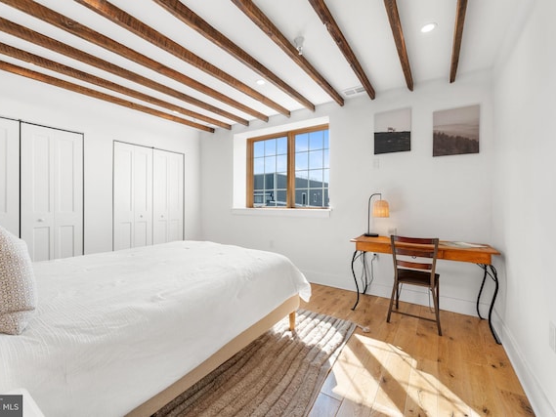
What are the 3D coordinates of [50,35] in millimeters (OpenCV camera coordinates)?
(-1786, -1355, 1969)

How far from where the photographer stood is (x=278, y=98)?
3.32 metres

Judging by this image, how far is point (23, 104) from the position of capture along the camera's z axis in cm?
273

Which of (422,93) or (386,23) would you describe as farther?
(422,93)

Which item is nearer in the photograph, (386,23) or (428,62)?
(386,23)

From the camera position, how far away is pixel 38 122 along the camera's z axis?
2.83 m

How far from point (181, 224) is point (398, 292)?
3.48 meters

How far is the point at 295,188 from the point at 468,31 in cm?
258

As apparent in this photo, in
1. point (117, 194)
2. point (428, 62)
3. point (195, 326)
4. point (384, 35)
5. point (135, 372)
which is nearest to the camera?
point (135, 372)

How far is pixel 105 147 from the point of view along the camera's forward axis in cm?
344

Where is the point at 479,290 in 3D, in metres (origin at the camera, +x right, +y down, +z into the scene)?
(1.99, 0.82, 2.67)

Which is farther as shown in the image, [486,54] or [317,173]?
[317,173]

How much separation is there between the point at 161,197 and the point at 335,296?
3041 mm

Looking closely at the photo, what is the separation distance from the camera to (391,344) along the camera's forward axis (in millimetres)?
2125

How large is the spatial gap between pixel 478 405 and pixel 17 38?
405 centimetres

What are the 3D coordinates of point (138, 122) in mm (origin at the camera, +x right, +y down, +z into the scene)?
(-2092, -1284, 3805)

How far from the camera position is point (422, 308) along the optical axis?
9.38 ft

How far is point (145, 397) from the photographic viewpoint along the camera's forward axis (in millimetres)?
1070

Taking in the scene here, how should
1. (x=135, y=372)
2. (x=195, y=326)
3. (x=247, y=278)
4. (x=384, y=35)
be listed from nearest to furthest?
(x=135, y=372)
(x=195, y=326)
(x=247, y=278)
(x=384, y=35)

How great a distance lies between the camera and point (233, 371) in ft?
5.57

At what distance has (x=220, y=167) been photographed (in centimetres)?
455

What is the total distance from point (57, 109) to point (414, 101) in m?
4.14

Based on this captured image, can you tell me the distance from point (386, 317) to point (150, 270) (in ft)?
7.21
